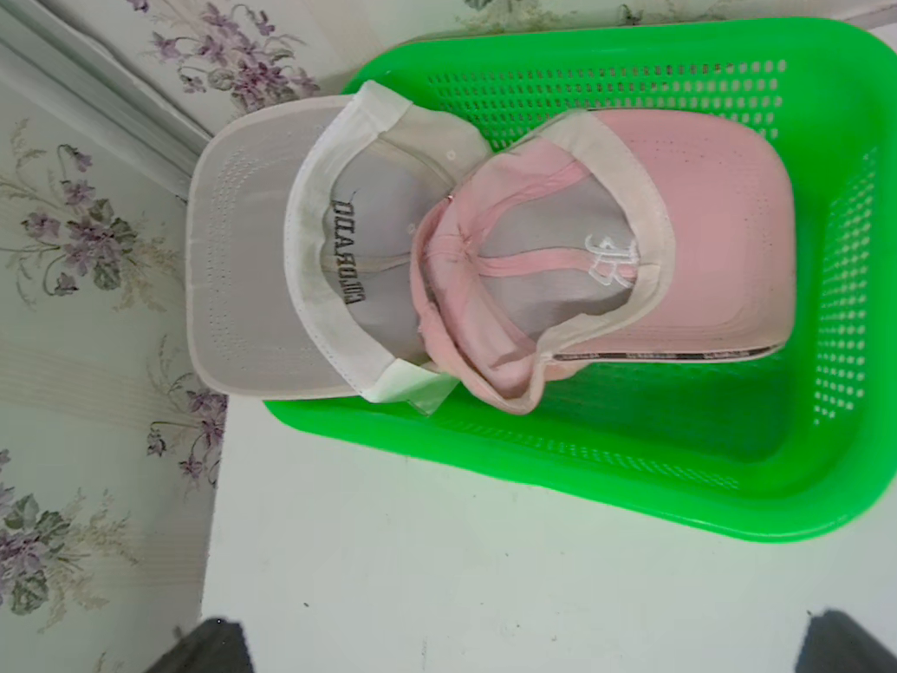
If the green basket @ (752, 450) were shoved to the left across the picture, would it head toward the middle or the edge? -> the middle
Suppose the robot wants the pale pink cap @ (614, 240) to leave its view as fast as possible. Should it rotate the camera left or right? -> left
